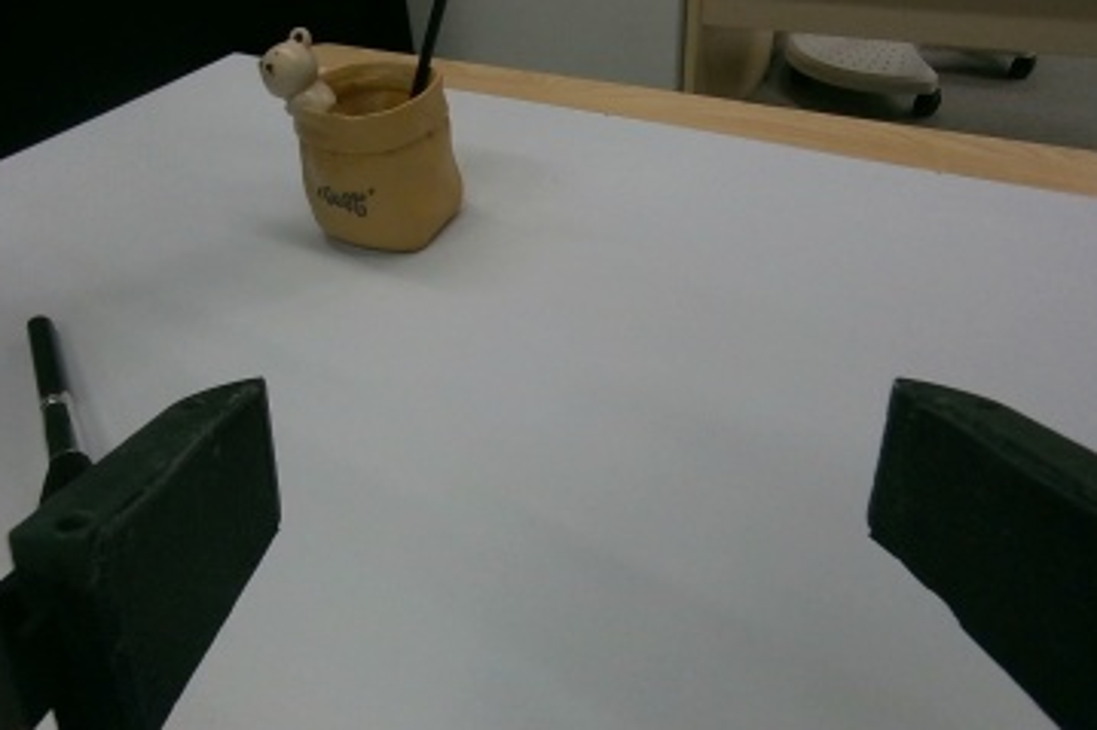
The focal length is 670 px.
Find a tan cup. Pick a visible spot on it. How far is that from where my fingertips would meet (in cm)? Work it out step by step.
Where the fingertips would meet: pixel (564, 413), depth ≈ 11.2 cm
Tan cup: pixel (380, 172), depth ≈ 32.2 cm
Forward = object depth - fingertip depth = 32.2 - 11.2 = 21.0 cm
Right of the fingertips ≈ -7.2 cm
Down from the fingertips ≈ -10.2 cm
Straight-line distance = sqrt(forward^2 + right^2 + down^2) = sqrt(21.0^2 + (-7.2)^2 + (-10.2)^2) = 24.4 cm
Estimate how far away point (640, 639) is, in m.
0.194
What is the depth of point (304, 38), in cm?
30.9
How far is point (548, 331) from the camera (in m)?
0.297
